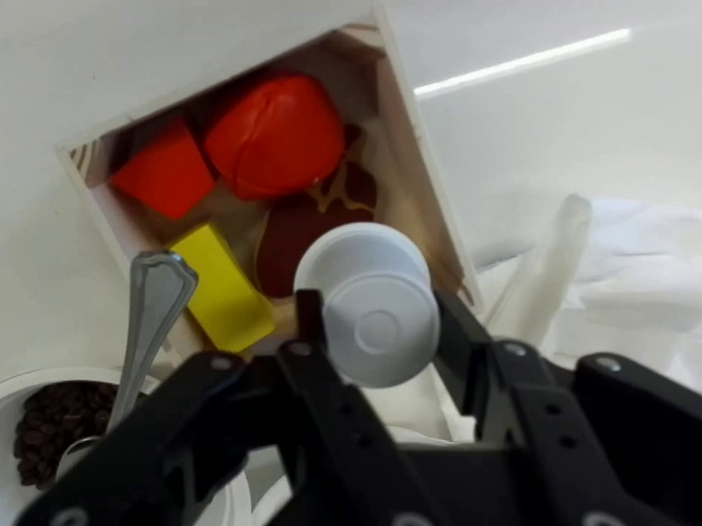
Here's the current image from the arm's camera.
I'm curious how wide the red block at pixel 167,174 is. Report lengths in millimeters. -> 34 mm
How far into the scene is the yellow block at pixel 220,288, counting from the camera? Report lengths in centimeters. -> 24.8 cm
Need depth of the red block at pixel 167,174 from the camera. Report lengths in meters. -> 0.222 m
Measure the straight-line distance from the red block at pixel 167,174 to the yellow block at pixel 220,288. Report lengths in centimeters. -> 5.8 cm
